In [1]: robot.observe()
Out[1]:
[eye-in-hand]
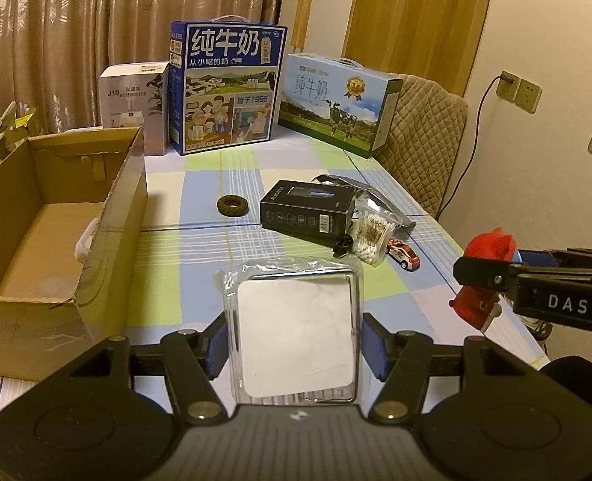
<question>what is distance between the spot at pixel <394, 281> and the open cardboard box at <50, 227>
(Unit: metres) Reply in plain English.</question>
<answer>Roughly 0.533 m in a straight line.</answer>
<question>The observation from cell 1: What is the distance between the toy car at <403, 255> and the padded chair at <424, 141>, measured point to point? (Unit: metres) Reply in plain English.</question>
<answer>My estimate is 0.677 m.</answer>
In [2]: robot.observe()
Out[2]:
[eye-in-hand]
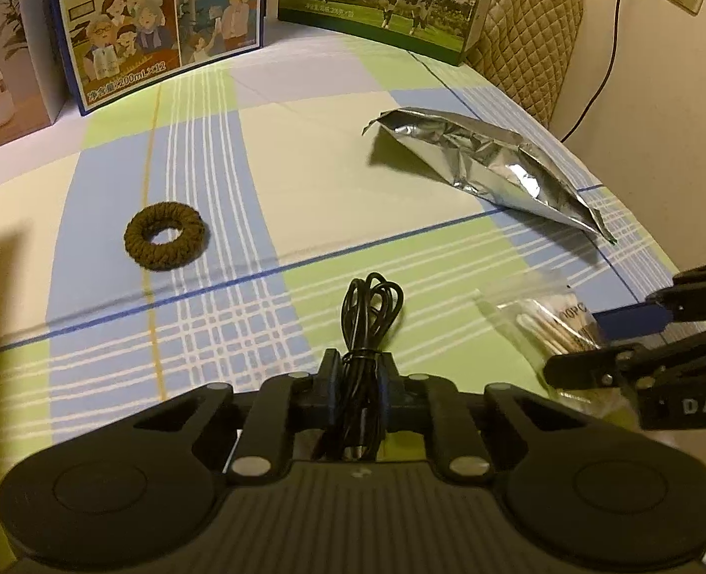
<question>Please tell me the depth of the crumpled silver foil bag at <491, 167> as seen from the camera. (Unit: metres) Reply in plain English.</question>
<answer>It's roughly 0.226 m from the lens.</answer>
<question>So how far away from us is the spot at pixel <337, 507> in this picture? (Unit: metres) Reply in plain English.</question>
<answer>Somewhere near 0.052 m.</answer>
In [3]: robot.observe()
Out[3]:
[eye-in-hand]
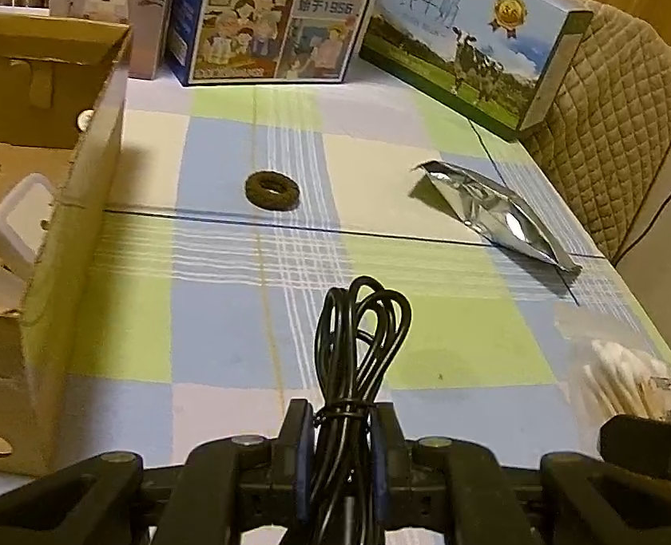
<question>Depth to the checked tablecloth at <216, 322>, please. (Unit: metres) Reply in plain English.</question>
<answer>Approximately 0.409 m.</answer>
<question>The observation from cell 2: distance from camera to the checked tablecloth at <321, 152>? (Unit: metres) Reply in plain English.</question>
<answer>Estimated at 0.261 m.</answer>
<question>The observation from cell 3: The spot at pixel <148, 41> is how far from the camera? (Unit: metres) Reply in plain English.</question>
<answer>0.616 m or so.</answer>
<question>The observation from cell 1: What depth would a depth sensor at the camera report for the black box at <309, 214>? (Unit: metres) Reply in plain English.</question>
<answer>Estimated at 0.442 m.</answer>
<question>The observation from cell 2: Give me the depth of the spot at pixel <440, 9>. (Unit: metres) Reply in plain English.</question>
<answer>Depth: 0.340 m.</answer>
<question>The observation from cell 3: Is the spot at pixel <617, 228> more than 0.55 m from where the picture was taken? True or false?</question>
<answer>True.</answer>
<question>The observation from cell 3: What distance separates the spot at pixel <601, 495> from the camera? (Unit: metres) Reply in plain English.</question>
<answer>Around 0.083 m.</answer>
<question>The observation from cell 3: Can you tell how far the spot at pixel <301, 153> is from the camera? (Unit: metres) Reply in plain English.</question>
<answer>The camera is 0.613 m from the spot at pixel <301, 153>.</answer>
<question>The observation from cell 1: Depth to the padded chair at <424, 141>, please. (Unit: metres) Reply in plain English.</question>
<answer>Roughly 0.966 m from the viewpoint.</answer>
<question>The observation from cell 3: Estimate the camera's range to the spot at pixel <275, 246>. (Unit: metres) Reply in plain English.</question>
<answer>Depth: 0.492 m.</answer>
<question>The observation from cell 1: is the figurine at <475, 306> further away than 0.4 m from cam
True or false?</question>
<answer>False.</answer>
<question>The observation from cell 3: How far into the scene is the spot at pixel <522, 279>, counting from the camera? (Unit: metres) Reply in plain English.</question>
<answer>The spot at pixel <522, 279> sits about 0.546 m away.</answer>
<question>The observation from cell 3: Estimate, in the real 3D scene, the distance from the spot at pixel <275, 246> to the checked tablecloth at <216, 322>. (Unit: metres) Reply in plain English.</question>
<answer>It comes to 0.105 m.</answer>
